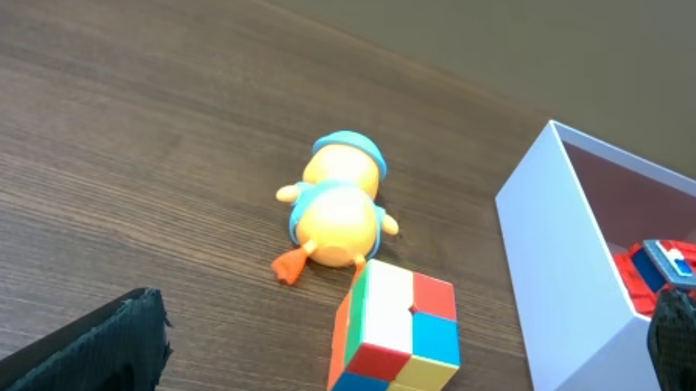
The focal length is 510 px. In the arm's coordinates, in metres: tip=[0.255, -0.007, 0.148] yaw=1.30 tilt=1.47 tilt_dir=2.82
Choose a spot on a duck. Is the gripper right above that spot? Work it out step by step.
Duck: pixel (335, 204)
Spot straight below the gripper: below the picture
Gap right in the picture ≈ 0.008 m
Gap up in the picture ≈ 0.164 m
Picture right, in the arm's axes = (cos(yaw), sin(yaw)) = (cos(1.30), sin(1.30)) = (0.267, 0.964)
Picture up, in the arm's axes = (-sin(yaw), cos(yaw)) = (-0.964, 0.267)
Move = gap right · picture right + gap up · picture up = 0.008 · (0.267, 0.964) + 0.164 · (-0.964, 0.267) = (-0.156, 0.052) m
Target = tip + move = (0.255, -0.007) + (-0.156, 0.052) = (0.099, 0.045) m
Distance to move = √((-0.156)² + 0.052²) = 0.164 m
Lined up (within 0.02 m)? 0.164 ≥ 0.02, so no
